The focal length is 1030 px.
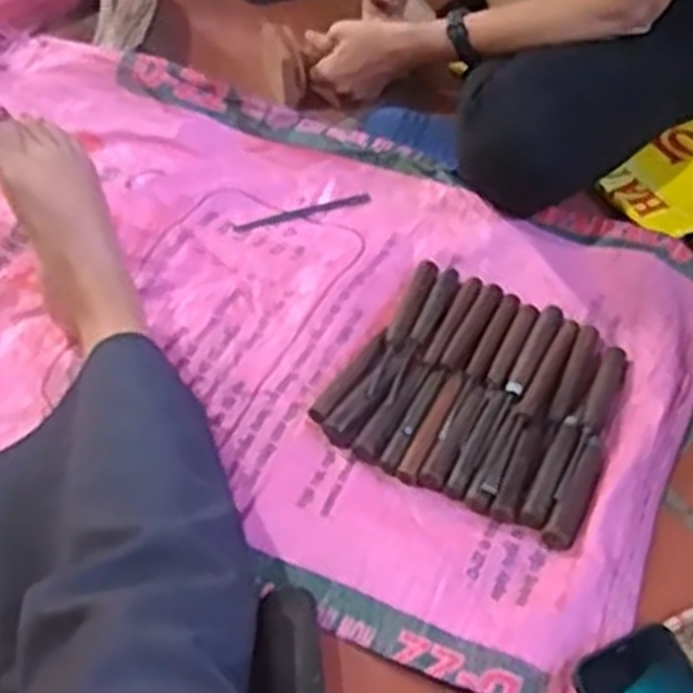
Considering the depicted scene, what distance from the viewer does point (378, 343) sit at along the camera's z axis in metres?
0.906

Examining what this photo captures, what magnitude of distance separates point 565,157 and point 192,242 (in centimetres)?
36.0

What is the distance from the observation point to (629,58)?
1.013 metres

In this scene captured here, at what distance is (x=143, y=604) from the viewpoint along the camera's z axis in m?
0.632

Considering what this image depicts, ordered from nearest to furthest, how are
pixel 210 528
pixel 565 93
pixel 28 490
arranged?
pixel 210 528
pixel 28 490
pixel 565 93

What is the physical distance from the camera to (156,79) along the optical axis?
1.088 metres

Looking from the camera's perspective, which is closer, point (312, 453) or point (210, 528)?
point (210, 528)

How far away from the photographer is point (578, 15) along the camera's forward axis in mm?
992

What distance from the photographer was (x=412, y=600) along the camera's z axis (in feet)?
2.499

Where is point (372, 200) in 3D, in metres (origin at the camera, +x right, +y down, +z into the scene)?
(0.028, -0.143, 1.023)

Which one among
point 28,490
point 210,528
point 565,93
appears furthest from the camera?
point 565,93

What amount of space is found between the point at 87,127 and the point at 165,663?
25.83 inches

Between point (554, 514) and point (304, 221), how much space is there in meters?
0.393

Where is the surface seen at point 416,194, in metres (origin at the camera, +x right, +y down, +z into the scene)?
(0.071, -0.150, 1.018)

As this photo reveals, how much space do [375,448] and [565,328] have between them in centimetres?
21.3

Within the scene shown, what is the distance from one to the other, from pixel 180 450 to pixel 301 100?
49.4 cm

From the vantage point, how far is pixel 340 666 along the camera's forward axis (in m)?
0.746

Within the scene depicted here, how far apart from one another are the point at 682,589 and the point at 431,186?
46.2cm

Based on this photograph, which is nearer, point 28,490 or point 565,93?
point 28,490

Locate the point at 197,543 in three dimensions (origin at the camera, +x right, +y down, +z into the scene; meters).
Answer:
(-0.091, 0.125, 0.690)

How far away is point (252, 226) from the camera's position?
3.306ft

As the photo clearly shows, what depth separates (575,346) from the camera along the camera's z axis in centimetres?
89.8

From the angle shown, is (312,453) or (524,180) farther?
(524,180)
